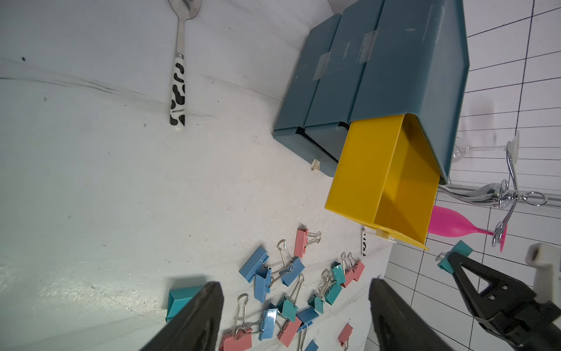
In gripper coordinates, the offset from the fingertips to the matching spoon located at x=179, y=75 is 13 centimetres to the left, 8 centimetres up and 20 centimetres forward.
